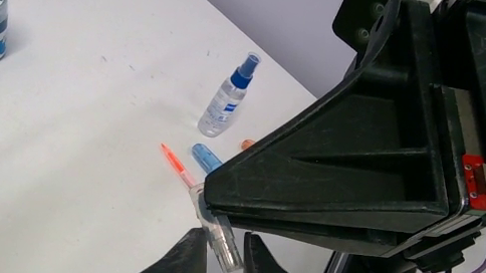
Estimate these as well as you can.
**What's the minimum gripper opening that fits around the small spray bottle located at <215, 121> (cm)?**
2.9 cm

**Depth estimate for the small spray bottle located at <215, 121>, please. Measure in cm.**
50.9 cm

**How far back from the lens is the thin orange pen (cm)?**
48.1 cm

